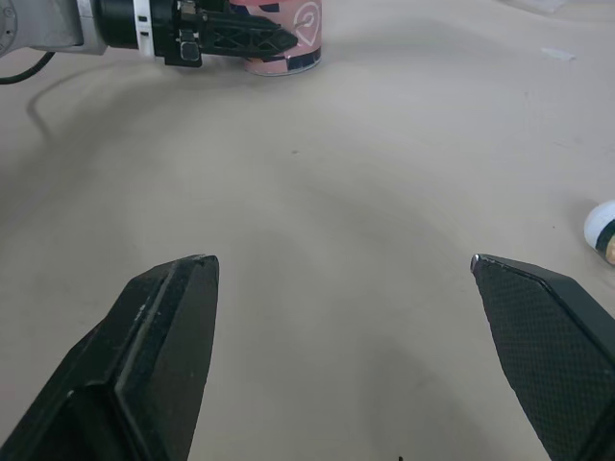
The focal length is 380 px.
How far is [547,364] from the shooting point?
2.77 inches

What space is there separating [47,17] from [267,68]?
14.9 centimetres

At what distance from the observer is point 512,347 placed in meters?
0.082

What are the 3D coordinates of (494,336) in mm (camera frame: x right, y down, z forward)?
(46, 26, 91)

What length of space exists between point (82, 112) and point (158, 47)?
0.083 meters

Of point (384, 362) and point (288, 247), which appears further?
point (288, 247)

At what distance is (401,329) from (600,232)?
0.326ft

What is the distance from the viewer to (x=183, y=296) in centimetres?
7.2

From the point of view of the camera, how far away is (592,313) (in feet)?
0.216

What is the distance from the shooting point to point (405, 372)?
12.0 centimetres

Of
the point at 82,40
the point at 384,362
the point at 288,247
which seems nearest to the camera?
the point at 384,362

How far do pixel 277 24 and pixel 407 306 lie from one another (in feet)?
0.758

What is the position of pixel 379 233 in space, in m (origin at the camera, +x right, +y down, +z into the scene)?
(0.033, 0.001, 0.176)

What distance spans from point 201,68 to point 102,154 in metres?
0.126

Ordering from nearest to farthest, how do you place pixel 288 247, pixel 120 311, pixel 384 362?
pixel 120 311 → pixel 384 362 → pixel 288 247

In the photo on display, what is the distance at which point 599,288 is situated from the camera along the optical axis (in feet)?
0.489

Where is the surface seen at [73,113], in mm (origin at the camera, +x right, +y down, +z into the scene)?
(-185, -94, 295)

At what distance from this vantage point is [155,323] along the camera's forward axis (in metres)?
0.063

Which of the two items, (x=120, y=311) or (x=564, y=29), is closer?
(x=120, y=311)

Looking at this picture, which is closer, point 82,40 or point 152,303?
point 152,303

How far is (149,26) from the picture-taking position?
0.264 m

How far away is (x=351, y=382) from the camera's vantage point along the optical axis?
0.122m

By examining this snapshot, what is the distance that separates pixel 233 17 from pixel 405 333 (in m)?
0.249
